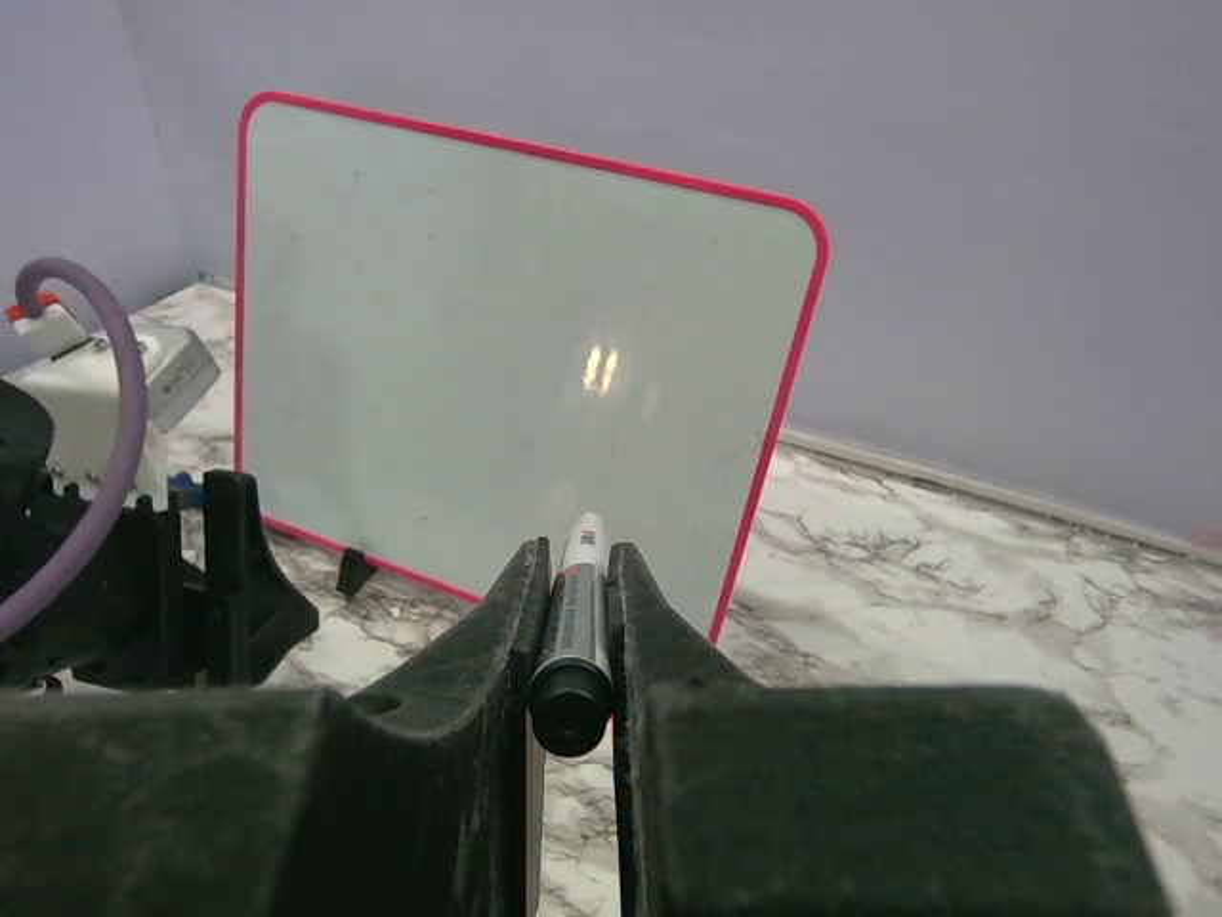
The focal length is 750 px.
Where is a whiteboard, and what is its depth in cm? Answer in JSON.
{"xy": [503, 339], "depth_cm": 42.4}
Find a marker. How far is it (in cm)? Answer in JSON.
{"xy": [569, 682], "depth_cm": 9.2}
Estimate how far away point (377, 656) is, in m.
0.469
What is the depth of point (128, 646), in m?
0.306
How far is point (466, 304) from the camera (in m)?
0.425
